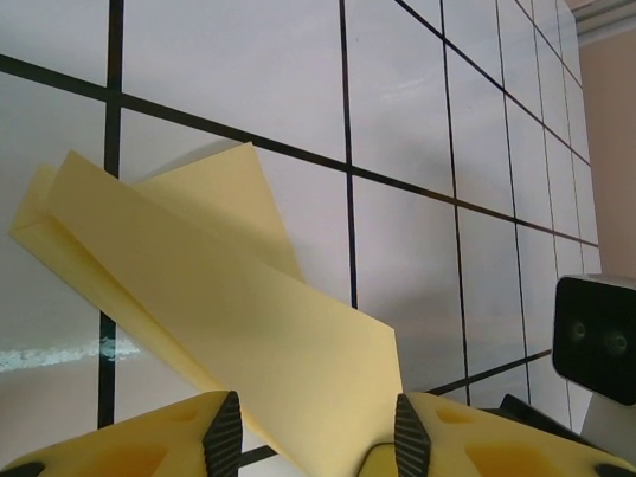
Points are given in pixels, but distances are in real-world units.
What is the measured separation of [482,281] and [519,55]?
0.739 feet

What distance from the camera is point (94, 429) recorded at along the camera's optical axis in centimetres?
10.7

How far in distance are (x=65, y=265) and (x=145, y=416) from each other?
0.05m

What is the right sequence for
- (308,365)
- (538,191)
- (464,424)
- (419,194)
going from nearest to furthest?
(464,424)
(308,365)
(419,194)
(538,191)

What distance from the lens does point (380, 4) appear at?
9.02 inches

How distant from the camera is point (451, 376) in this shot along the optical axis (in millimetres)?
243

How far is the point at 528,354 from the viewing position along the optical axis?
335 mm

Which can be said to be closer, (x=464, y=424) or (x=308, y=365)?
(x=464, y=424)

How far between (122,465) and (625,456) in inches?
6.71

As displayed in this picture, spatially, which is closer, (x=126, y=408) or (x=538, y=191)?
(x=126, y=408)

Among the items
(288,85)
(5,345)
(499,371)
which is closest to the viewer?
(5,345)

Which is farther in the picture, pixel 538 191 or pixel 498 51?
pixel 538 191

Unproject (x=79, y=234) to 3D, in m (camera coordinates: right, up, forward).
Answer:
(-0.054, 0.001, 0.106)

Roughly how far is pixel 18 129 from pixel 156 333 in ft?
0.19

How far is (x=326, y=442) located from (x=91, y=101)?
0.372 ft

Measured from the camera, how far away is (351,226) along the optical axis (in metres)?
0.19

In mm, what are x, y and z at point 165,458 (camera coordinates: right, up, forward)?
(-22, -32, 66)

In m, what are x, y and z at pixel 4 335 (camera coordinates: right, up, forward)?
(-0.065, -0.020, 0.096)

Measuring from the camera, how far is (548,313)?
38.3 centimetres

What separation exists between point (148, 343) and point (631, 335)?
0.15 metres

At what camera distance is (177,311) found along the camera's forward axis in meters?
0.12

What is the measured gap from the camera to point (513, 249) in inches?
13.18

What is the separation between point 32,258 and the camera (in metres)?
0.10
